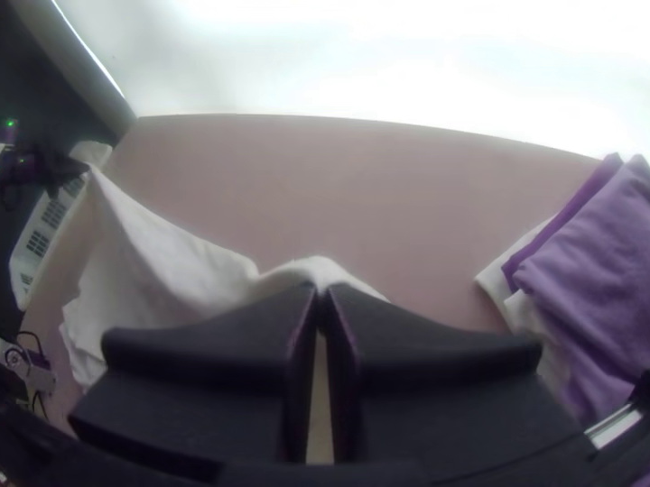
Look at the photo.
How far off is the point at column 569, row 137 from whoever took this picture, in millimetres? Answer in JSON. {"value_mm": 400}
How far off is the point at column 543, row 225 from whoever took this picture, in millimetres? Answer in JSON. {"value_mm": 270}
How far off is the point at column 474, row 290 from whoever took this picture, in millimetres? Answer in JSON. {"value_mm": 287}
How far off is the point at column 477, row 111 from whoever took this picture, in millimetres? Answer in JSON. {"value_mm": 460}
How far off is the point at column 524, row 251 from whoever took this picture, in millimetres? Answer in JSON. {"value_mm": 231}
